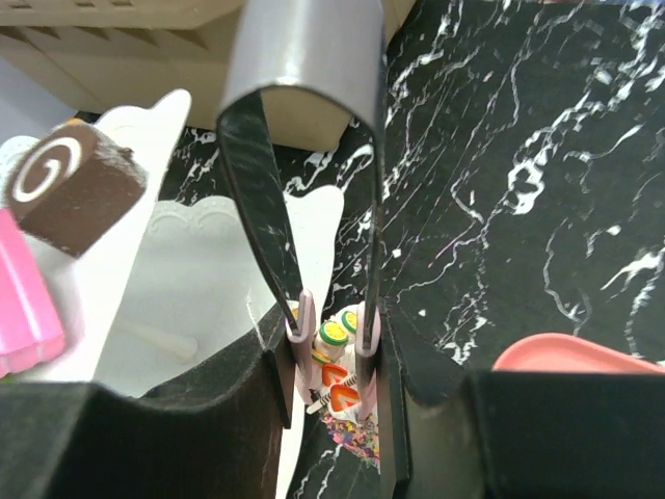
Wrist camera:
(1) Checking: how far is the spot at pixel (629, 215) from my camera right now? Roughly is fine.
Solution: I'd estimate 26 cm.
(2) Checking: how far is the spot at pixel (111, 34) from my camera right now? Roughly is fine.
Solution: I'd estimate 34 cm.
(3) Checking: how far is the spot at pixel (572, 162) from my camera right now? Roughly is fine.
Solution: I'd estimate 29 cm.
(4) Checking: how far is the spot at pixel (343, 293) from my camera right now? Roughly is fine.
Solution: I'd estimate 32 cm.
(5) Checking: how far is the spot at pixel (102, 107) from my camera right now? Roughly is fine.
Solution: I'd estimate 52 cm.
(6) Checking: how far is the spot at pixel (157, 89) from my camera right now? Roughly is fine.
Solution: I'd estimate 41 cm.
